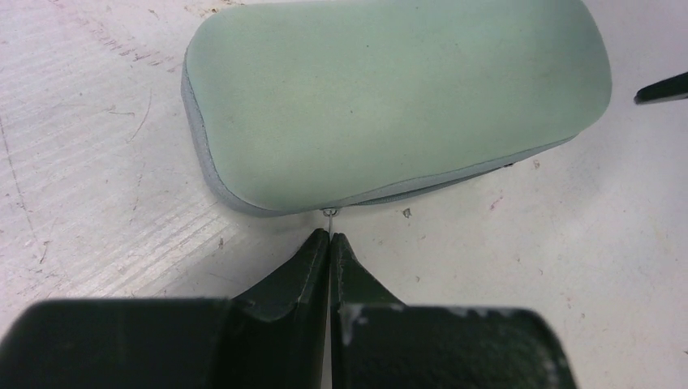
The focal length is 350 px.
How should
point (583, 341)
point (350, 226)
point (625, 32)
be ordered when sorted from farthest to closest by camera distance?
point (625, 32) → point (583, 341) → point (350, 226)

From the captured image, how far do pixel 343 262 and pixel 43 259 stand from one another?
0.344ft

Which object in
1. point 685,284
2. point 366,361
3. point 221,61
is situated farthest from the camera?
point 685,284

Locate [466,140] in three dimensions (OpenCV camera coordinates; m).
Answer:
(0.043, -0.020, 0.122)

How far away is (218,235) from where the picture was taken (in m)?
0.14

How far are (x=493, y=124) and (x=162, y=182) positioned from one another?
0.13 metres

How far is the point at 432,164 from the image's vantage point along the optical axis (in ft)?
0.39

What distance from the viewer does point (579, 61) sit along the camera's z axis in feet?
0.46

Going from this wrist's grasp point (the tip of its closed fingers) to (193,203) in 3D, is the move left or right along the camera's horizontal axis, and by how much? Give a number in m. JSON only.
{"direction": "left", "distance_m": 0.054}

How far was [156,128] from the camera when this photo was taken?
0.14m

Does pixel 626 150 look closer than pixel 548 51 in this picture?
No

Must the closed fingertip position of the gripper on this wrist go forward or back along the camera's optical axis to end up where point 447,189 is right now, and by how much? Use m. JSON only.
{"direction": "forward", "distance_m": 0.032}

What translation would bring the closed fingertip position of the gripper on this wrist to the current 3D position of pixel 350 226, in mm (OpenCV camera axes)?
(9, -4, 10)

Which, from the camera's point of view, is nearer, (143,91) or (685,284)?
(143,91)

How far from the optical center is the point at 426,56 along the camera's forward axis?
0.12 metres

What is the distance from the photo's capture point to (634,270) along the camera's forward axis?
0.713 ft

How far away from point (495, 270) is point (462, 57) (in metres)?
0.11

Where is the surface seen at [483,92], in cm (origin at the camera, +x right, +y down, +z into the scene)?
(5.1, -3.8, 12.5)

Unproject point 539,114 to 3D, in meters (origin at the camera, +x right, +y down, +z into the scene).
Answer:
(0.075, -0.032, 0.133)

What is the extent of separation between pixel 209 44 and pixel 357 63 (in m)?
0.05

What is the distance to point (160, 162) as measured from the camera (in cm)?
13.8

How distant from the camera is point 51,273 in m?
0.12

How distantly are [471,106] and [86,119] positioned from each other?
143 mm

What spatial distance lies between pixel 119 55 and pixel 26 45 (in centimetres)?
3.0

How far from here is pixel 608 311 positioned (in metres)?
0.20

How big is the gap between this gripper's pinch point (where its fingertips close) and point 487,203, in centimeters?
9.3
